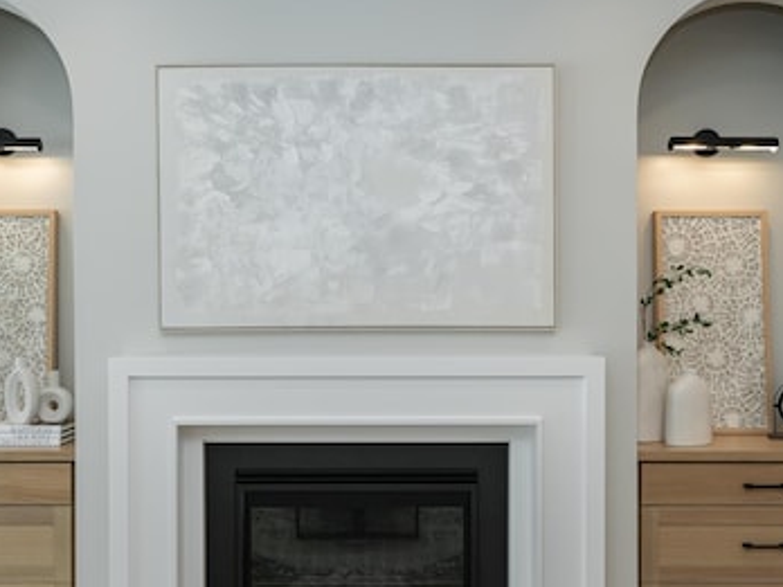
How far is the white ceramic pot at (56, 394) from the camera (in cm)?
359.8
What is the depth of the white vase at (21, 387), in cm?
348.4
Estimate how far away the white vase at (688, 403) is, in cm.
348.2
